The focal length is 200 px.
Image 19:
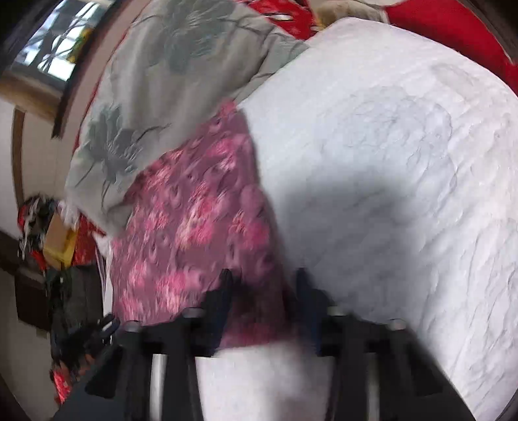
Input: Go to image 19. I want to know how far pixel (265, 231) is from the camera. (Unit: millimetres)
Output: About 139 mm.
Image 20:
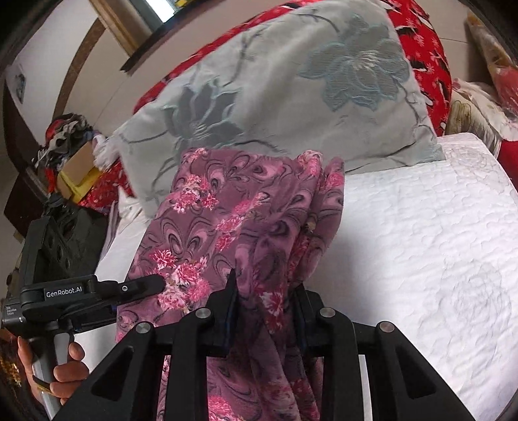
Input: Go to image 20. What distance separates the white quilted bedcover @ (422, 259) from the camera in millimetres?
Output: About 145 mm.
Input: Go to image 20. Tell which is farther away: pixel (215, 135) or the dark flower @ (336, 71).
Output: Pixel (215, 135).
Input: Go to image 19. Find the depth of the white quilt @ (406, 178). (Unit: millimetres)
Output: About 91 mm.
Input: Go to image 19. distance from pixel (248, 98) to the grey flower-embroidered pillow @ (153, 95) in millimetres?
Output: About 152 mm.
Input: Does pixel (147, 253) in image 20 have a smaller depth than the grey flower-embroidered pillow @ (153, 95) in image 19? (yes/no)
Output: Yes.
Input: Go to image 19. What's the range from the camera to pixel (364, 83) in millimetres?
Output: About 128 mm.
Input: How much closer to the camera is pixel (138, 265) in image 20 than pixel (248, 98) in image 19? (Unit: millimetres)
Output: 101 mm.
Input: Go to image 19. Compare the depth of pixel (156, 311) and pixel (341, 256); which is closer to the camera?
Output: Pixel (341, 256).
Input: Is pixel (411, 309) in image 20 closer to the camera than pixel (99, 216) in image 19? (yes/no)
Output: Yes.
